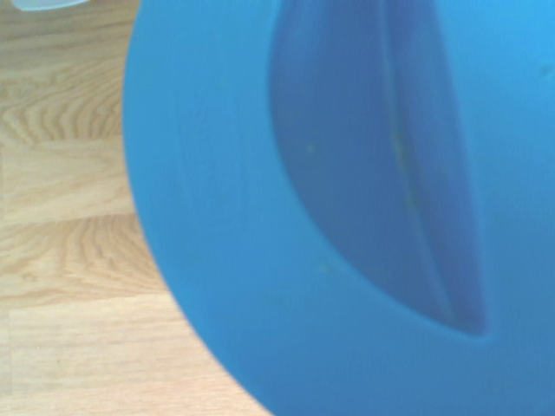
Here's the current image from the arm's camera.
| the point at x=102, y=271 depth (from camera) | 321 mm |
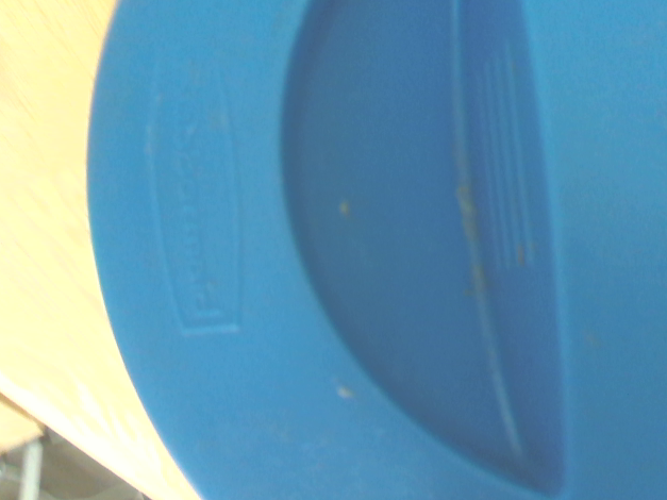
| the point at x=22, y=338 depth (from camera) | 428 mm |
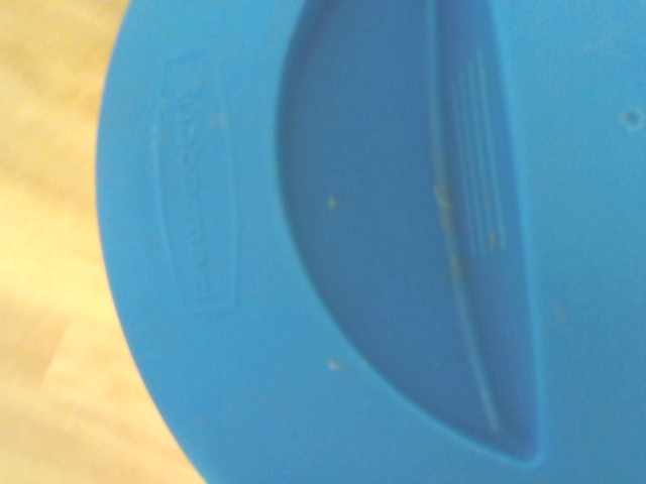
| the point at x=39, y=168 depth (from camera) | 372 mm |
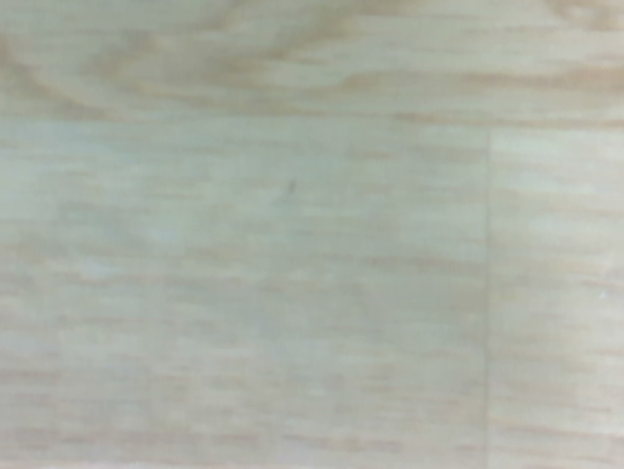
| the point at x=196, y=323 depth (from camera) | 199 mm |
